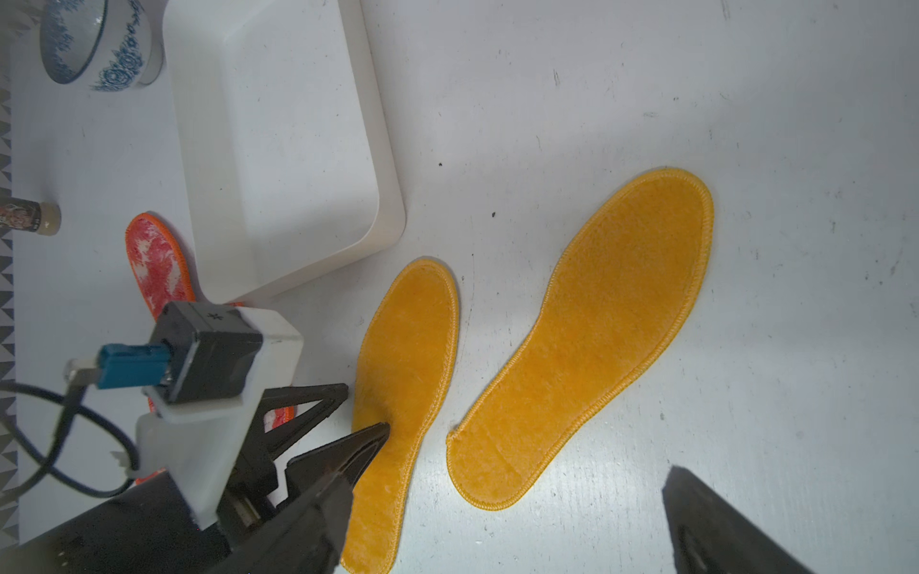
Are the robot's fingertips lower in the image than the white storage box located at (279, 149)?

yes

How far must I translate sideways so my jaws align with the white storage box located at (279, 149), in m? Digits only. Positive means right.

-0.187

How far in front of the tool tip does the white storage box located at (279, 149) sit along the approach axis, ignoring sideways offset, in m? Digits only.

0.256

